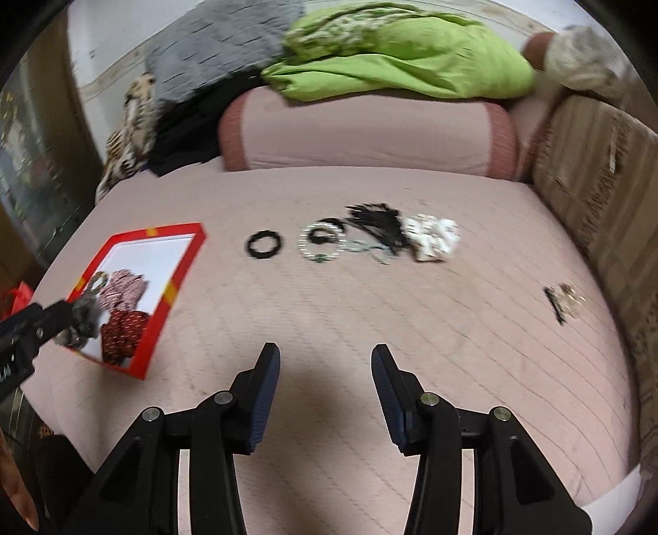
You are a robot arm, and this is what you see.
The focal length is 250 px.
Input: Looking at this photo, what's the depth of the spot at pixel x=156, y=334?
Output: Around 10.5 inches.
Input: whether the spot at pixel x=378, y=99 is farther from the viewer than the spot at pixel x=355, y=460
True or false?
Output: True.
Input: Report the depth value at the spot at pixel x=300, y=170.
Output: Around 21.2 inches.
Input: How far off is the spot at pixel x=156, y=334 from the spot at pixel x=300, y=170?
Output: Around 17.8 inches.
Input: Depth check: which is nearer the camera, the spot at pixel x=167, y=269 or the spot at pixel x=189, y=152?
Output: The spot at pixel x=167, y=269.
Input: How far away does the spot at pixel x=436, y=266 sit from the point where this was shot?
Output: Around 12.7 inches.
